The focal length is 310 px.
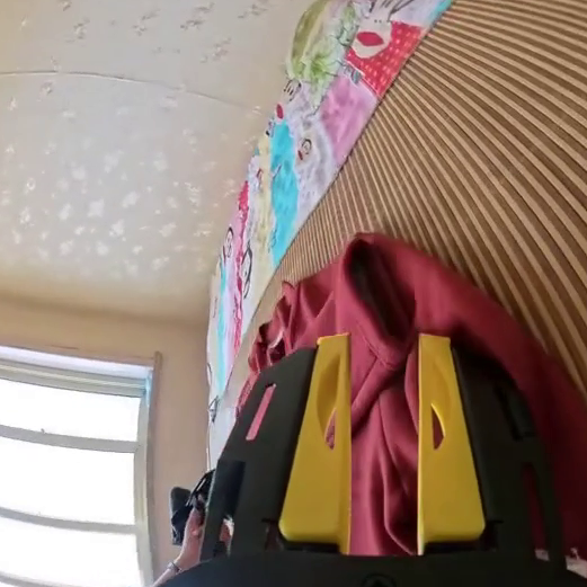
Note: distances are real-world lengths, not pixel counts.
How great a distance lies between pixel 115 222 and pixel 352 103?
1242 mm

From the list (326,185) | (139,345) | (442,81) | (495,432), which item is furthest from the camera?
(139,345)

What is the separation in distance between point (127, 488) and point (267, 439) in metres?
1.877

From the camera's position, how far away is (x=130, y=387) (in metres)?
1.750

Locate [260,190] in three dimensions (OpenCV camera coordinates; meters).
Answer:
(-0.094, -0.273, 0.842)

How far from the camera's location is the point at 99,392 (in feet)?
5.578

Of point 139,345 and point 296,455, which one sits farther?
point 139,345

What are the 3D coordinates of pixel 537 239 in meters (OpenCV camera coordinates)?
(0.106, -0.029, 0.112)

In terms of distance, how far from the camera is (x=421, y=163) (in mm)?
213

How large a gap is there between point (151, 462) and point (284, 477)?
5.421 feet

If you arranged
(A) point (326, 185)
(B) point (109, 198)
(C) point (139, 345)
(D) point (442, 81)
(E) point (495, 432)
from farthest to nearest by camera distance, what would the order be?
1. (C) point (139, 345)
2. (B) point (109, 198)
3. (A) point (326, 185)
4. (D) point (442, 81)
5. (E) point (495, 432)

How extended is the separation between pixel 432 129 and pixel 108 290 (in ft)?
5.849

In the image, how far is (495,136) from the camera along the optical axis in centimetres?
14.8

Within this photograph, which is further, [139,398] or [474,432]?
[139,398]

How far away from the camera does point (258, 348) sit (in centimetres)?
45.3

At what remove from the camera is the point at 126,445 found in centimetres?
154.4

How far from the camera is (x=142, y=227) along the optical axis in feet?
4.433

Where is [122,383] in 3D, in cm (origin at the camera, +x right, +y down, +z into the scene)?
(-104.5, 48.1, 173.6)

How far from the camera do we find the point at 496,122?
5.85 inches

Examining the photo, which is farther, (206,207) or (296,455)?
(206,207)

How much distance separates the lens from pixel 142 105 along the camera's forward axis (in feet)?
3.145

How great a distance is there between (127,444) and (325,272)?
177.4cm

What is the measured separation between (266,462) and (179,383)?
5.738 feet
